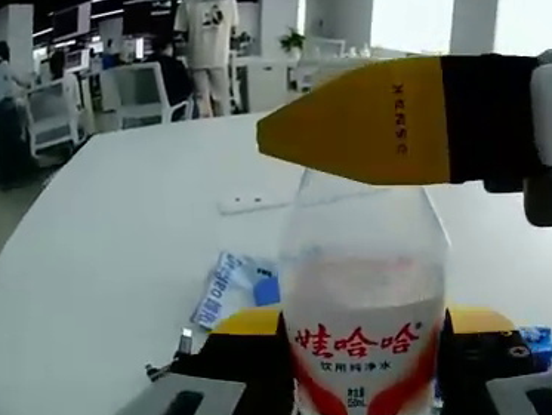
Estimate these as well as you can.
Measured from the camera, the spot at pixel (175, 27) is 86 inches away.
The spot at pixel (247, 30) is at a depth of 197 inches.
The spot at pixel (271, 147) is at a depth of 3 inches.
